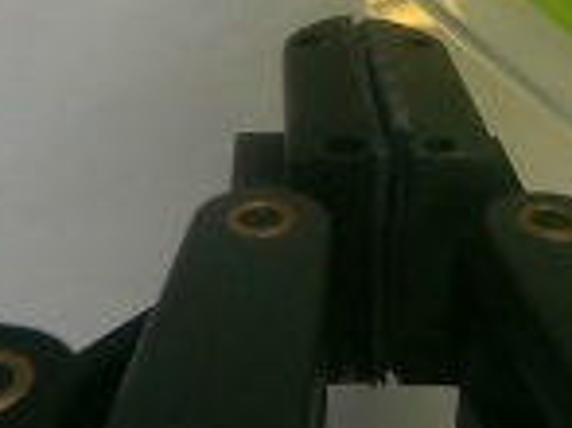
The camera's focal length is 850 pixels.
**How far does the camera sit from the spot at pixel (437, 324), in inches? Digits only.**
3.4

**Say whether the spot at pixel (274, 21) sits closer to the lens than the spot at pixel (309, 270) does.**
No.

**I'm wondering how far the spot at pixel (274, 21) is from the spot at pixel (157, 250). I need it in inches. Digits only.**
1.6

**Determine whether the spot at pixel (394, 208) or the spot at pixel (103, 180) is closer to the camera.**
spot at pixel (394, 208)

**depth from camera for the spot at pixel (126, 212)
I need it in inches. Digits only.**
4.7

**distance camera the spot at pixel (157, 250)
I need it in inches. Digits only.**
4.6

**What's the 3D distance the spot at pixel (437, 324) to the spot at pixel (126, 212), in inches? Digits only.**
2.0

